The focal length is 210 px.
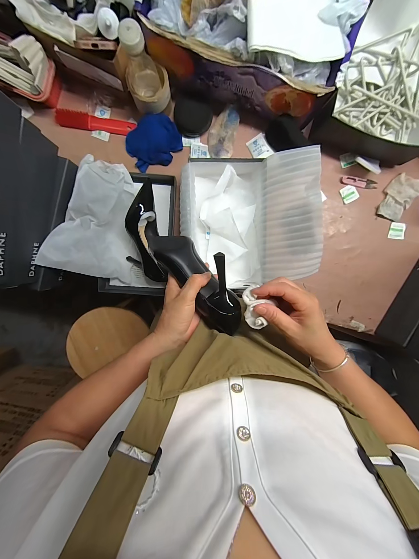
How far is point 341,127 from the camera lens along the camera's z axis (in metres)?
0.479

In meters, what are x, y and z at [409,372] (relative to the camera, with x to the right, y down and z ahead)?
(0.665, 0.311, 0.701)

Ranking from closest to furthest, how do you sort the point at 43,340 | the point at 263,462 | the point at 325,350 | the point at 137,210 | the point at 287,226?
1. the point at 263,462
2. the point at 325,350
3. the point at 287,226
4. the point at 137,210
5. the point at 43,340

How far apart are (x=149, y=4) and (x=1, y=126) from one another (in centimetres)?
34.8

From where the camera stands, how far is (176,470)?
6.42 inches

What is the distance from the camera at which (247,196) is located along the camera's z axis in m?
0.544

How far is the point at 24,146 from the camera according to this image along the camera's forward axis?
372 mm

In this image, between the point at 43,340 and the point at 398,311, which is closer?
the point at 398,311

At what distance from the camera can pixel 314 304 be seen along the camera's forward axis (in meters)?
0.267

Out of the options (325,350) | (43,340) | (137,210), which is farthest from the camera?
(43,340)

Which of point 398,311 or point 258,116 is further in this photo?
point 398,311

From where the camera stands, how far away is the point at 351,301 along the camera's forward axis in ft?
1.992

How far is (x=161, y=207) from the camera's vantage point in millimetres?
544

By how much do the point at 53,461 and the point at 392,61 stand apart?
94.1 cm

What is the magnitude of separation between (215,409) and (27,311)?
1.515 meters

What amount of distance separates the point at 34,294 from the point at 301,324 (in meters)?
1.545

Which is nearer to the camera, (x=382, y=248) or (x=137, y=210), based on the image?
(x=137, y=210)

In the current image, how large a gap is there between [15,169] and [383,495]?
2.038 feet

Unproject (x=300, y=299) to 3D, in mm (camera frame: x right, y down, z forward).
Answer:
(115, 25, 266)

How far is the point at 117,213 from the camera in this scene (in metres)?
0.525

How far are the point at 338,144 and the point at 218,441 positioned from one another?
66.0cm

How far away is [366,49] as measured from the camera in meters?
0.507

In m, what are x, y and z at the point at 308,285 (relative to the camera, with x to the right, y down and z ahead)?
(0.280, 0.017, 0.595)
